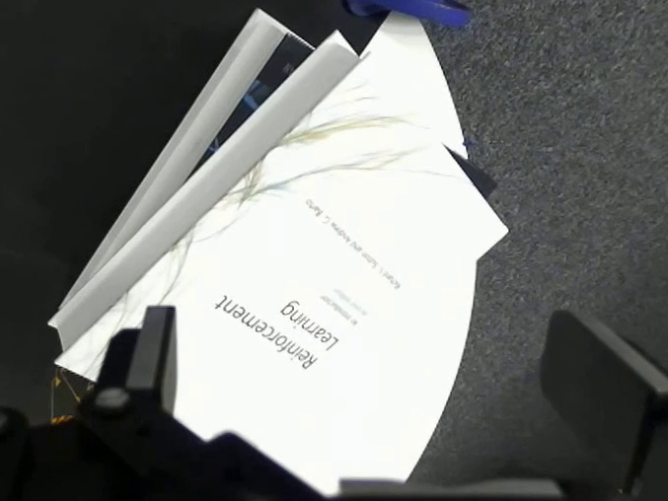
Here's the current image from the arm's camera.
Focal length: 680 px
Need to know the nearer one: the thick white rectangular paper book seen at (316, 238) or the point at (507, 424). The thick white rectangular paper book seen at (316, 238).
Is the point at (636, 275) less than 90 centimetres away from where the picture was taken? No.
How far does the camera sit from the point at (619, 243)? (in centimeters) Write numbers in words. Two hundred four centimetres.
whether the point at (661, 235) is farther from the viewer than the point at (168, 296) Yes.
